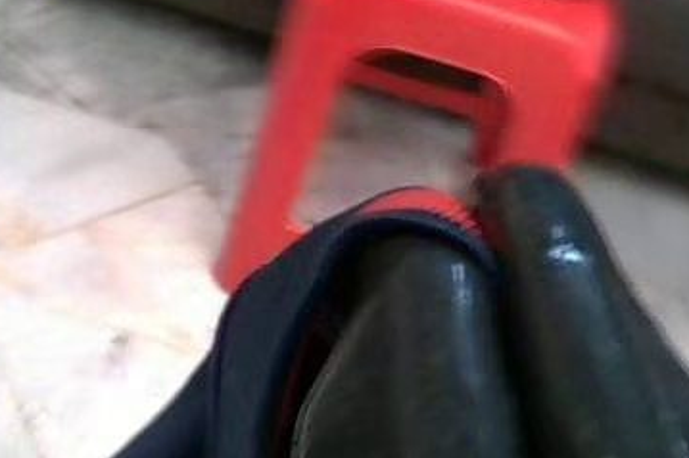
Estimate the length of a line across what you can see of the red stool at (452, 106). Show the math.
True span ≈ 29.2 cm
Endpoints: (274, 58), (576, 140)
Span in pixels = √((576 - 274)² + (140 - 58)²) = 313 px
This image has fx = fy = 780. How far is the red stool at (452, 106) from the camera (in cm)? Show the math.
Distance = focal length × true span / span in pixels = 780 × 29.2 / 313 = 72.8 cm
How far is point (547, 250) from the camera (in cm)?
6.9
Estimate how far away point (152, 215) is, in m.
0.96
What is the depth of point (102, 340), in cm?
84.6
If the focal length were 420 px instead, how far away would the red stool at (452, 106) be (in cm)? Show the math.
Distance = focal length × true span / span in pixels = 420 × 29.2 / 313 = 39.2 cm
